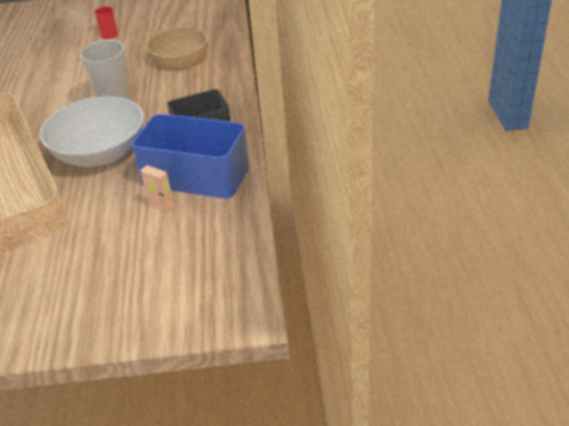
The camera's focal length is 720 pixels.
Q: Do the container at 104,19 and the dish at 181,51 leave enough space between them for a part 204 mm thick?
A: No.
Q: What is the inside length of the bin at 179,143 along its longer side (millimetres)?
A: 140
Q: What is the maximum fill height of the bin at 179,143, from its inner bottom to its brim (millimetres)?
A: 68
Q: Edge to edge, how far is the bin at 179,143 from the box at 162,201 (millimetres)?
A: 24
